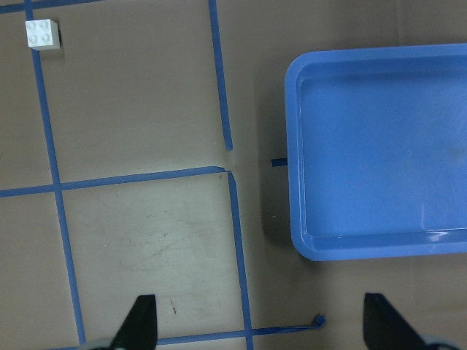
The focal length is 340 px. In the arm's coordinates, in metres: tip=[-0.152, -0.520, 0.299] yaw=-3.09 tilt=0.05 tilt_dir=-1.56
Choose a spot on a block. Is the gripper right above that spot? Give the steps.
Block: at (41, 30)
Going straight down, the gripper lands at: (245, 204)
Offset right in the image ≈ -0.254 m
Offset up in the image ≈ 0.231 m
Image right, in the arm's axes = (cos(yaw), sin(yaw)) = (cos(-3.09), sin(-3.09)) = (-0.999, -0.052)
Image up, in the arm's axes = (-sin(yaw), cos(yaw)) = (0.052, -0.999)
Move = offset right * image right + offset up * image up = -0.254 * (-0.999, -0.052) + 0.231 * (0.052, -0.999) = (0.266, -0.218) m
Goal = tip + move = (-0.152, -0.520) + (0.266, -0.218) = (0.114, -0.738) m
Length of the move = sqrt(0.266^2 + (-0.218)^2) = 0.344 m
Lined up (within 0.02 m)? 0.344 >= 0.02, so no
